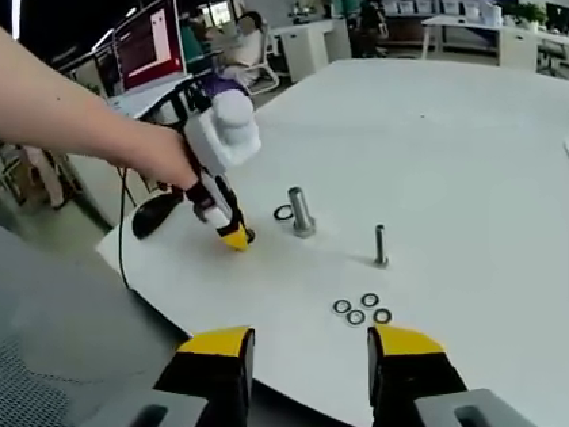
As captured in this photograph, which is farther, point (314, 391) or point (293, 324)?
point (293, 324)

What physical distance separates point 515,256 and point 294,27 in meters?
4.009

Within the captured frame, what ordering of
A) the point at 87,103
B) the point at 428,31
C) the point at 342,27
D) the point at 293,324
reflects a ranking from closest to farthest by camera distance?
the point at 87,103 → the point at 293,324 → the point at 428,31 → the point at 342,27

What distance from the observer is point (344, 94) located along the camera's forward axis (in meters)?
0.771

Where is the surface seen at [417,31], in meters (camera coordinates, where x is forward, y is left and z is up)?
(4.009, -2.371, 3.277)

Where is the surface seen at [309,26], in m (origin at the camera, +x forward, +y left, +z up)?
(3.222, -0.303, 2.480)

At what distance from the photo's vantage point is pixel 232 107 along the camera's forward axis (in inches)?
10.52

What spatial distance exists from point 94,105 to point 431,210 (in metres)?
0.412

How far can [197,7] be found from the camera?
4.398 meters

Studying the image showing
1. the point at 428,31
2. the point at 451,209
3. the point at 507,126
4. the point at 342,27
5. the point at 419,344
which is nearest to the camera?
the point at 419,344

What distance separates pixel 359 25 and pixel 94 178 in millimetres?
4178

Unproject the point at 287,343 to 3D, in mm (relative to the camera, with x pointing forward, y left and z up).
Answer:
(273, -2, -133)

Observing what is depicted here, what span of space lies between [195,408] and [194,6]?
6.207 metres

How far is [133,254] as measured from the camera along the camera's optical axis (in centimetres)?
45.6

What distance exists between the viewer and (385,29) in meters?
3.868

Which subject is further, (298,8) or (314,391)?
(298,8)

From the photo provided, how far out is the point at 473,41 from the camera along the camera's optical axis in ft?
11.407

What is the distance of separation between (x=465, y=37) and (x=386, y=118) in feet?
16.430

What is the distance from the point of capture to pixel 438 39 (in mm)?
3827

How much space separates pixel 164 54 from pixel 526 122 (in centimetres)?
92.3

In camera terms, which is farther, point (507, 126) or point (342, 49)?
point (342, 49)

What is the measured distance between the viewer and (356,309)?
0.281 meters

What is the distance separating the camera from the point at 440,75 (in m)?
0.761
